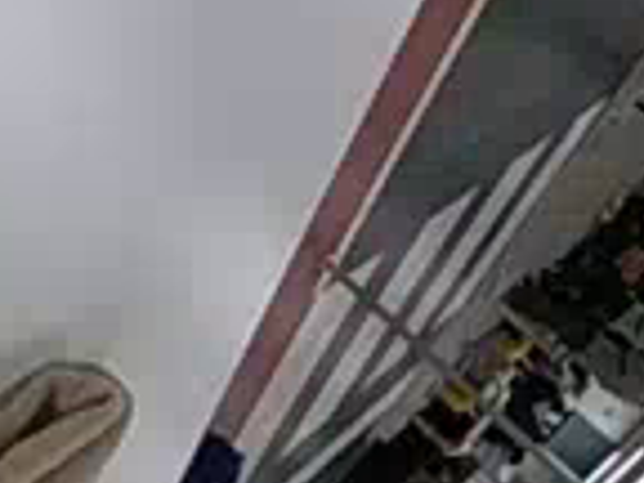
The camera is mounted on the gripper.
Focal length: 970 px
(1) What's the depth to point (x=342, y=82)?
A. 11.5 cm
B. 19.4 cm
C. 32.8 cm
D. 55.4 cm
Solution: D. 55.4 cm
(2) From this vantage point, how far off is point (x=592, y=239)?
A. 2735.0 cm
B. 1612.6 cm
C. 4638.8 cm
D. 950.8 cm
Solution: D. 950.8 cm
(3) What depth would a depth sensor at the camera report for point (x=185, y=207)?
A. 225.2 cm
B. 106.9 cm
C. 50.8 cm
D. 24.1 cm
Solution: C. 50.8 cm
